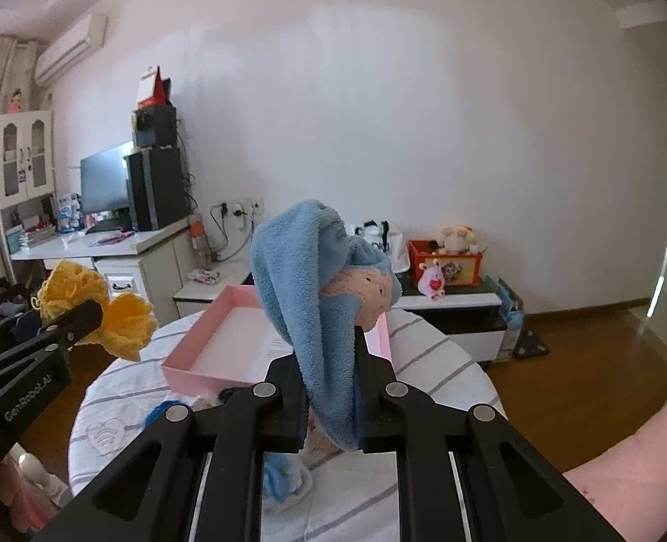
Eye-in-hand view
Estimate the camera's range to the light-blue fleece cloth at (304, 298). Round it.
4in

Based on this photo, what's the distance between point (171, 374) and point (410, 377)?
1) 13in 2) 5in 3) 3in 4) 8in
1

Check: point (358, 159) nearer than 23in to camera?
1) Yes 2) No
2

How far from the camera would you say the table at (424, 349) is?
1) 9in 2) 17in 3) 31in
2

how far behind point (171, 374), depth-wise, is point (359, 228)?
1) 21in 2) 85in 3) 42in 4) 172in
3

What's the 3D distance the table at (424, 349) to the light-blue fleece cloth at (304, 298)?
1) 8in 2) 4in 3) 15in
3

